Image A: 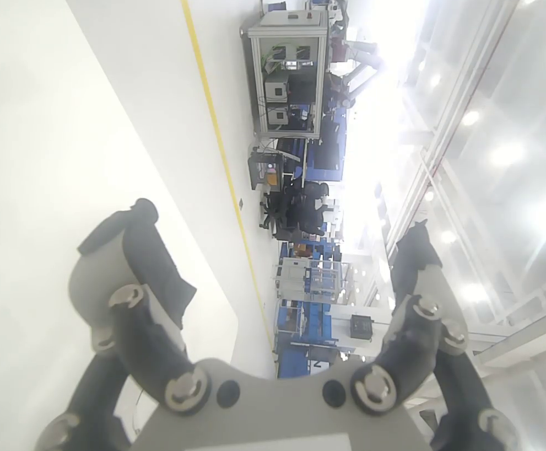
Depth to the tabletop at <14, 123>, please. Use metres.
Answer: Roughly 0.22 meters
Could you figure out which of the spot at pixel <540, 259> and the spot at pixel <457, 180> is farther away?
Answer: The spot at pixel <457, 180>
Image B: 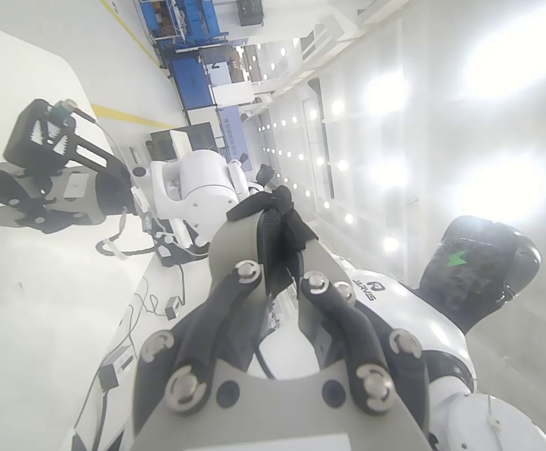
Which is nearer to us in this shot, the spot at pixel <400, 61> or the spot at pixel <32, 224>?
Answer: The spot at pixel <32, 224>
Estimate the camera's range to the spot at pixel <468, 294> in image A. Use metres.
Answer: Roughly 5.21 meters
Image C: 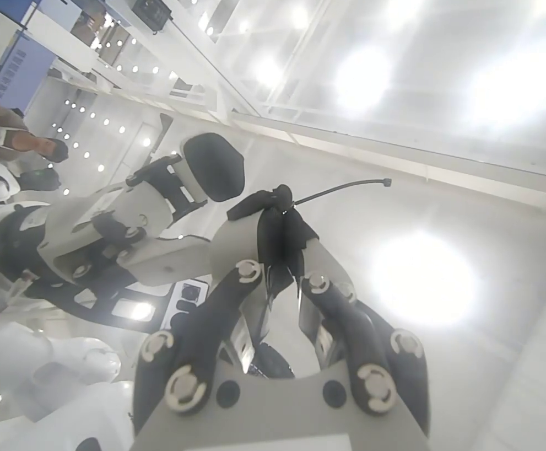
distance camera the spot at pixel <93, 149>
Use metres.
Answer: Roughly 6.11 meters
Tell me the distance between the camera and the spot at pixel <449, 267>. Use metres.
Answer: Roughly 3.38 meters
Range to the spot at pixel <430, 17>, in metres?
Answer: Roughly 3.43 meters
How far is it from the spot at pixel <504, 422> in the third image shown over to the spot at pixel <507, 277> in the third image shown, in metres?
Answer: Roughly 1.74 meters
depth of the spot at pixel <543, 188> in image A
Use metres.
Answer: Roughly 3.80 meters
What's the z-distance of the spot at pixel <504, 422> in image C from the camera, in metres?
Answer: Roughly 2.89 meters
